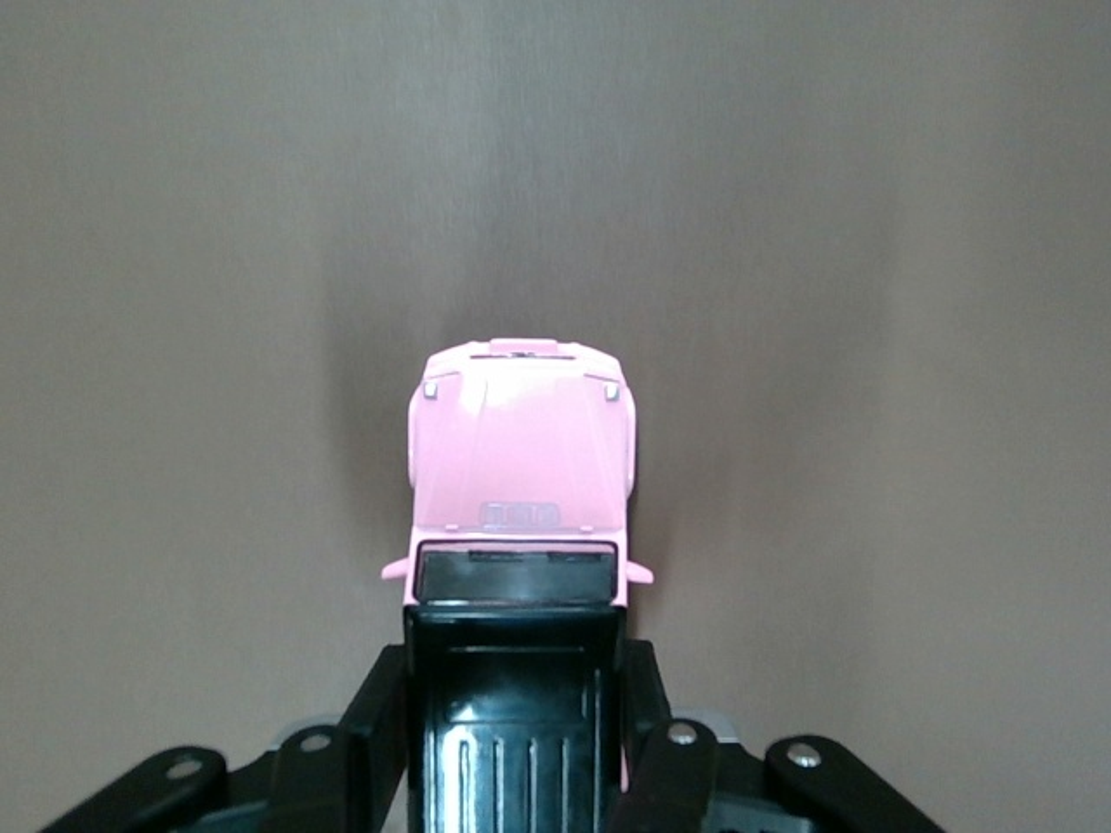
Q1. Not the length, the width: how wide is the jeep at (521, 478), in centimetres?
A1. It measures about 4.9 cm.

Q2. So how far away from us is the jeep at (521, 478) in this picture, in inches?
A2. I'd say 5.7 in.

